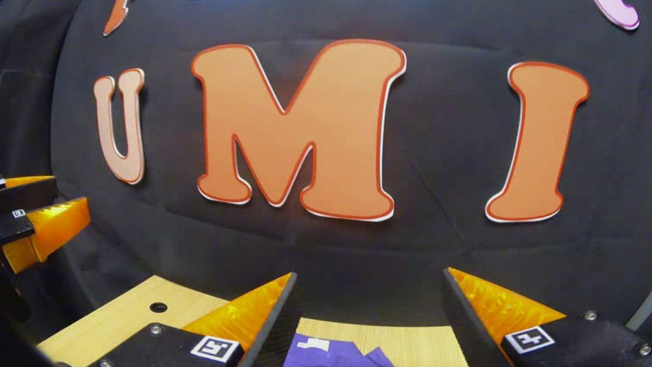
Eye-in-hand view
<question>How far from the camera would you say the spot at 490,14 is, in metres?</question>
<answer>roughly 0.282m</answer>
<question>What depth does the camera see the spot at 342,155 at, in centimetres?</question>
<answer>roughly 40.7cm</answer>
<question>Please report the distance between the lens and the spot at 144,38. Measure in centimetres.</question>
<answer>roughly 42.2cm</answer>
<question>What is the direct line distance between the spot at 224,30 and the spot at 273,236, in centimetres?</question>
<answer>roughly 42.4cm</answer>
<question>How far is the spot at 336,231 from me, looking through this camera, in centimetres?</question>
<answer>roughly 47.2cm</answer>
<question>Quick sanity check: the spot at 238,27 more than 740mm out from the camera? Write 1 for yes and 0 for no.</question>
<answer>0</answer>
